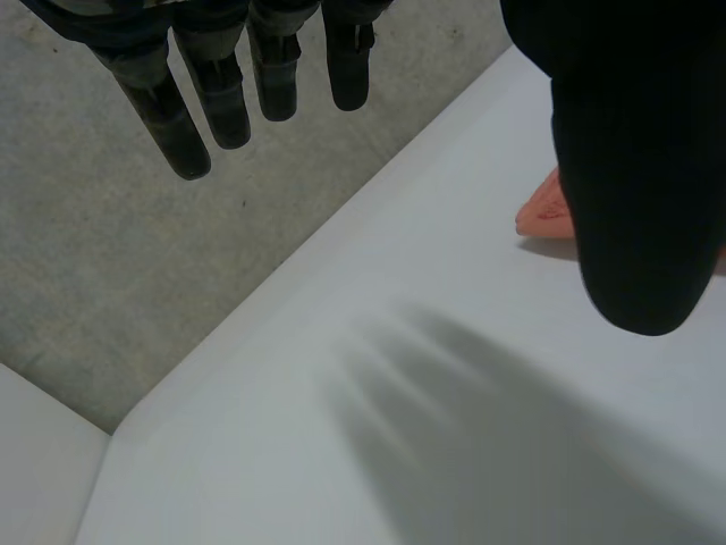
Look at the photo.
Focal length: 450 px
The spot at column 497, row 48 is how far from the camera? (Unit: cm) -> 71.6
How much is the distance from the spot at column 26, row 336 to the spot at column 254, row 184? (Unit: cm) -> 35.5
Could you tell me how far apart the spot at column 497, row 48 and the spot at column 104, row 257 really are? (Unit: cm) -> 66.8
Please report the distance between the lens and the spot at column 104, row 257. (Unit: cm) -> 58.3
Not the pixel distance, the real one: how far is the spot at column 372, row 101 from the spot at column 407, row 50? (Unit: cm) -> 9.5
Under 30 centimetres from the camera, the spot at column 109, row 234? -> no
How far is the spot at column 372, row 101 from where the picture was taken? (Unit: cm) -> 66.5
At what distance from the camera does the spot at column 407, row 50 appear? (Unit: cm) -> 66.8
